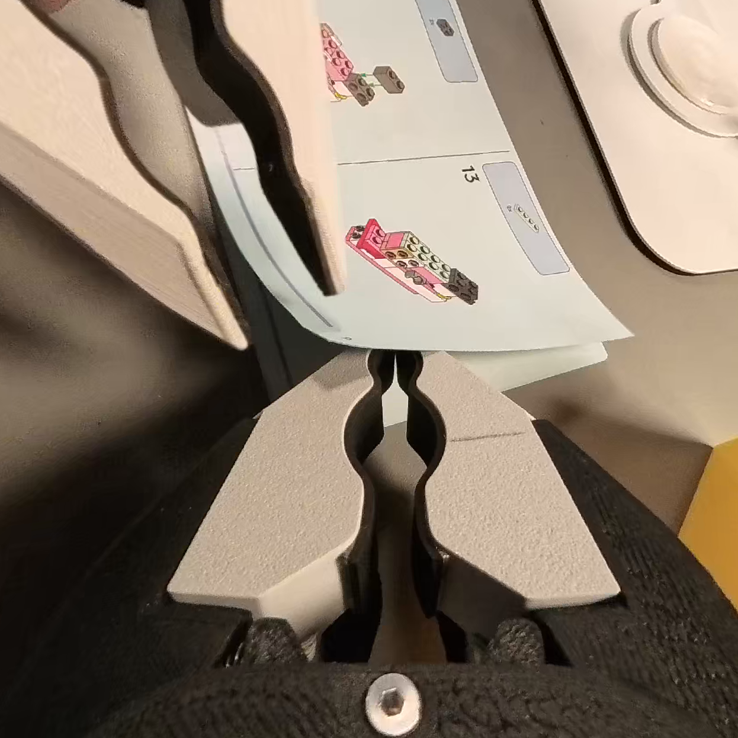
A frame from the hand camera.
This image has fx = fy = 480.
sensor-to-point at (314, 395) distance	10.5 cm.
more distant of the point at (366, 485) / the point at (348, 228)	The point at (348, 228).
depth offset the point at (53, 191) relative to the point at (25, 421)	-5.0 cm.
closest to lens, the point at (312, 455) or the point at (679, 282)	The point at (312, 455).
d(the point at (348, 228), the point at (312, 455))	10.0 cm.
